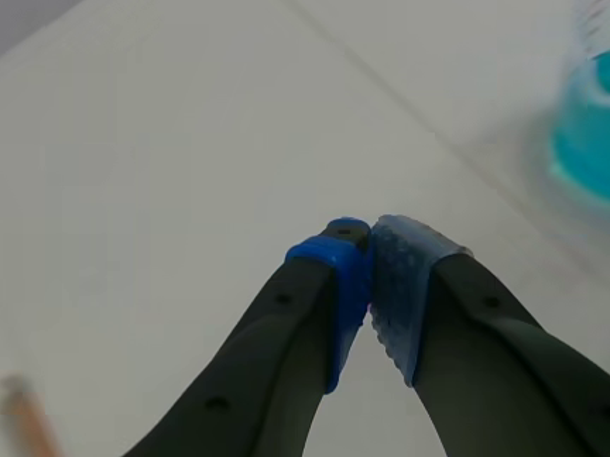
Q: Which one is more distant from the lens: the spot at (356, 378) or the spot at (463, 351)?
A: The spot at (356, 378)
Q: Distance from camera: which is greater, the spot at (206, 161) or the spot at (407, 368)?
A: The spot at (206, 161)
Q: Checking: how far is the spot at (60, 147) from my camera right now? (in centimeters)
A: Roughly 37.1 cm
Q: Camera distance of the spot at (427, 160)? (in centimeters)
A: Roughly 30.6 cm
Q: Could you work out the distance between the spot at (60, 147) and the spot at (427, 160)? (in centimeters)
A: Roughly 24.0 cm
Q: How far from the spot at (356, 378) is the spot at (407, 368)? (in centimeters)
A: Roughly 16.4 cm
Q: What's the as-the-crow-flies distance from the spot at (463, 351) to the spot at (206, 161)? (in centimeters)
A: Roughly 27.4 cm
